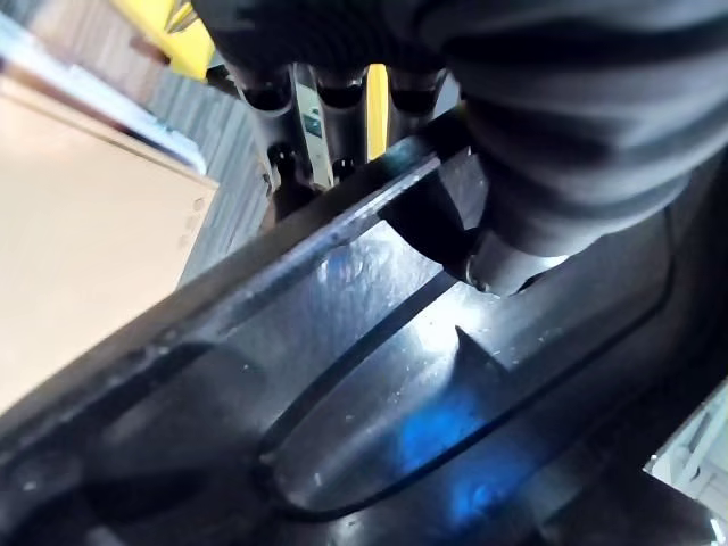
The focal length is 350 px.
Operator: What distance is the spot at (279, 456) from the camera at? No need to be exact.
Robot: Approximately 103 millimetres.
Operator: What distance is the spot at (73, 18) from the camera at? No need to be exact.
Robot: Approximately 637 millimetres.
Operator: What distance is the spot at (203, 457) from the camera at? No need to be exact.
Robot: Approximately 88 millimetres.
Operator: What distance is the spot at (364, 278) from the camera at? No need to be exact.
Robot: Approximately 94 millimetres.
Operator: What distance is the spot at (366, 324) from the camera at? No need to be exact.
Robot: Approximately 103 millimetres.
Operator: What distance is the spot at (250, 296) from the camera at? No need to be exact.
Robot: Approximately 78 millimetres.
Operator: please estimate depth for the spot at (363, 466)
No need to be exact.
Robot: 123 millimetres, roughly.
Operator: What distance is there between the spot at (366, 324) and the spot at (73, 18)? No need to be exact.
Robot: It's about 914 millimetres.
